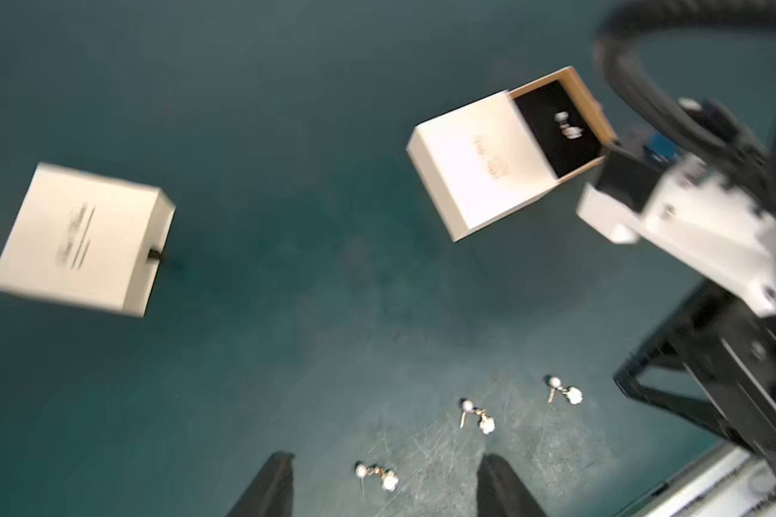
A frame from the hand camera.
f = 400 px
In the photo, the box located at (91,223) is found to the left of the gripper.
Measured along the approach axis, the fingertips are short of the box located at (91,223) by 19 centimetres.
